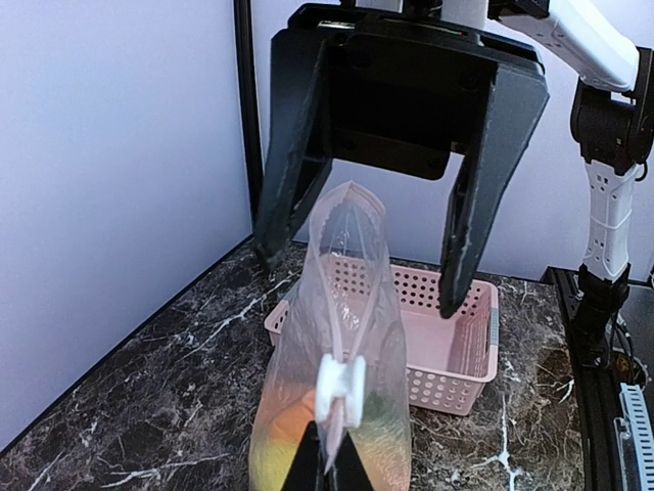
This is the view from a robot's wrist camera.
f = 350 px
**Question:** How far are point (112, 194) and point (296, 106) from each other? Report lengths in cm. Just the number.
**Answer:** 52.4

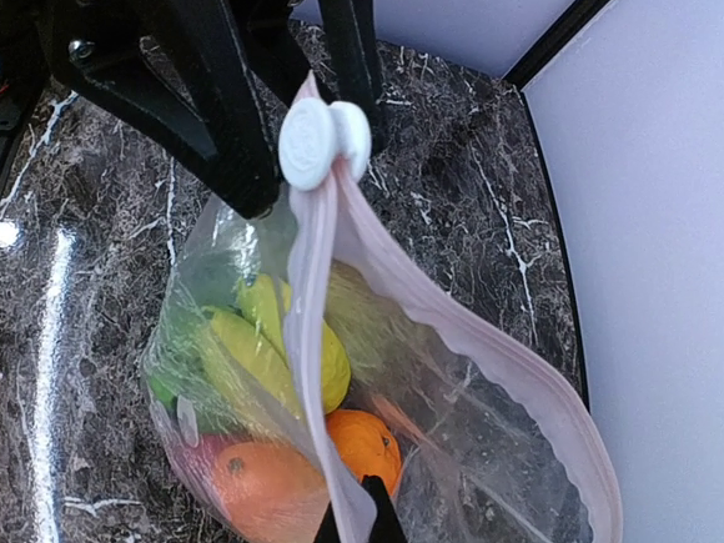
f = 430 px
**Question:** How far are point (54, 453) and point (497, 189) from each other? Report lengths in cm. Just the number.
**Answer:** 59.6

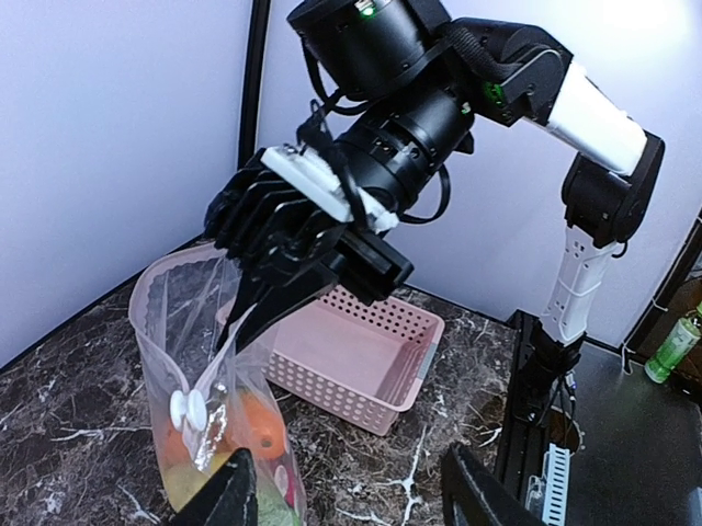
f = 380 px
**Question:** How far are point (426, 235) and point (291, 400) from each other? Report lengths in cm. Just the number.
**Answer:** 46.3

